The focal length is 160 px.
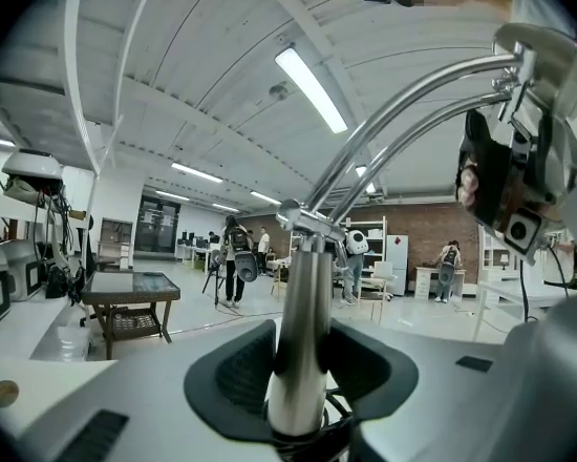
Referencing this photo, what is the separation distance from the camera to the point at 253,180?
4.379 metres

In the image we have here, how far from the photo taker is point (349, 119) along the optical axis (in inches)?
75.92

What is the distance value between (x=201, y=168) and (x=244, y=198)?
5.411ft

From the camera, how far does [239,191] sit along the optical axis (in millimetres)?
4803

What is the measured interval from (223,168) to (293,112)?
8.075ft

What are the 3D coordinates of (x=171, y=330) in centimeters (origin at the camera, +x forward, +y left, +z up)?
(130.4, 126.9, -104.6)

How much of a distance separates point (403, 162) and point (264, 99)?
2790mm

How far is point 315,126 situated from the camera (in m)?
2.210

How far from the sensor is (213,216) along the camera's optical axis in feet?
17.330

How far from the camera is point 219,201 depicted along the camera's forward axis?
16.607 ft

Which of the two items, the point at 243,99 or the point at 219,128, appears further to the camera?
the point at 219,128

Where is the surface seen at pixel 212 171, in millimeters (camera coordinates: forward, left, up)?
(3952, 2055, 1612)

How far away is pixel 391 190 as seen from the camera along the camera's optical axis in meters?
3.950

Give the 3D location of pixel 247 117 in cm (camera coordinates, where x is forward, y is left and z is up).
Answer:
(210.1, 63.9, 173.6)

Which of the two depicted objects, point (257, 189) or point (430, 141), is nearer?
point (430, 141)

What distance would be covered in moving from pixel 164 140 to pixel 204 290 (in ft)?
10.138

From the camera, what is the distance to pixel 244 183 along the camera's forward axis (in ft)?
15.227

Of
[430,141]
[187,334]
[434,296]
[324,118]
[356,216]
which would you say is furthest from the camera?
[356,216]

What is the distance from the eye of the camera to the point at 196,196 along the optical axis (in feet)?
16.126

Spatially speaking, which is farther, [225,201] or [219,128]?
[225,201]

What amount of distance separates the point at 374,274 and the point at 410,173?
2514 mm

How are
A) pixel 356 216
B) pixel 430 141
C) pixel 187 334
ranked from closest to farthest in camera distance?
pixel 187 334, pixel 430 141, pixel 356 216

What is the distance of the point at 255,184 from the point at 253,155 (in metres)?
1.605
